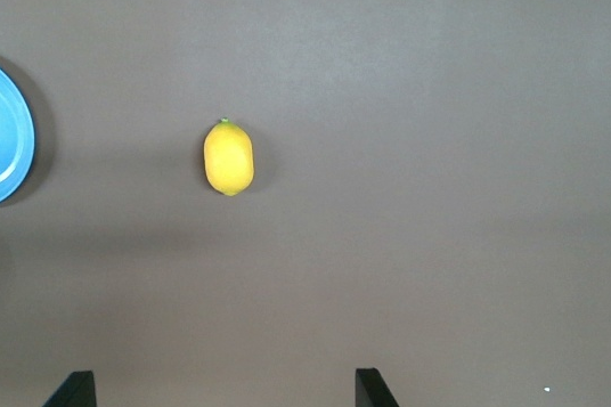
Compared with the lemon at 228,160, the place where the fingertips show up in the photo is lower.
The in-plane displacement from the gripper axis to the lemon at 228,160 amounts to 1.7 cm to the left and 8.2 cm up.
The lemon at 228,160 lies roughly 37.0 cm from the fingertips.
